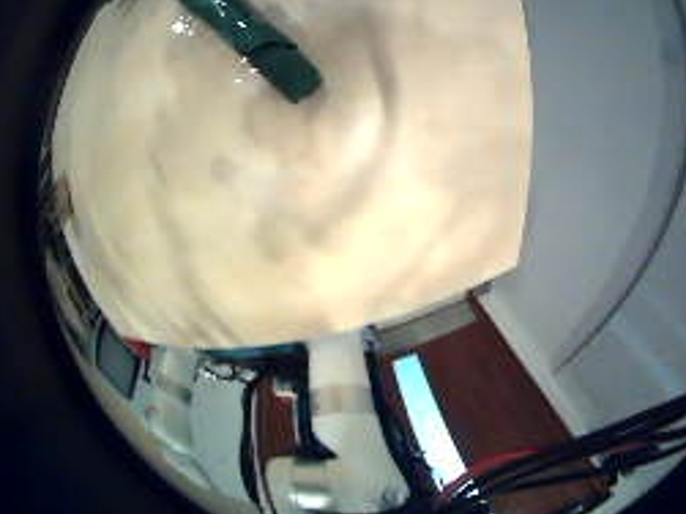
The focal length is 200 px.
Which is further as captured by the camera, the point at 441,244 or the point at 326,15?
the point at 441,244

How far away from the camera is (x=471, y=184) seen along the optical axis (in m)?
0.182

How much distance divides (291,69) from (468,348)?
5.117ft

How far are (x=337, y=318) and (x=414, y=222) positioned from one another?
0.590 feet

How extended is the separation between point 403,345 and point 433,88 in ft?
5.507

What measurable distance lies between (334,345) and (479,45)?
44.5 centimetres

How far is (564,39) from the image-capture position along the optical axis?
0.104 m

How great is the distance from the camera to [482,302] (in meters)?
1.334

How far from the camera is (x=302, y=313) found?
0.983ft

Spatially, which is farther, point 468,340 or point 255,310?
point 468,340

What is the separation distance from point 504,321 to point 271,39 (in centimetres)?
166.0

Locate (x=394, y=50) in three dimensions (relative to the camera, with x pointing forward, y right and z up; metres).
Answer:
(0.105, 0.029, 0.161)

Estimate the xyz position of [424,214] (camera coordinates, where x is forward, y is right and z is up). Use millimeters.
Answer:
(205, 87, 43)

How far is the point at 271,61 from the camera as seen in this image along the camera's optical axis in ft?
0.318

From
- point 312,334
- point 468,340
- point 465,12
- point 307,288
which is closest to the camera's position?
point 465,12

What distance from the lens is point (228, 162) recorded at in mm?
171

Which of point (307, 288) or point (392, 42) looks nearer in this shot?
point (392, 42)

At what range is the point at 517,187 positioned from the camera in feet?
0.599

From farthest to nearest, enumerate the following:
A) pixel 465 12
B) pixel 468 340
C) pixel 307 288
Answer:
1. pixel 468 340
2. pixel 307 288
3. pixel 465 12

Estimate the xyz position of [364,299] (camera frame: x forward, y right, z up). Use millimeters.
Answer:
(286, 28, -58)

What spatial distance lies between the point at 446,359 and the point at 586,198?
119.6 centimetres

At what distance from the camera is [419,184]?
182 mm

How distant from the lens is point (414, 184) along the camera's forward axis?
0.183m
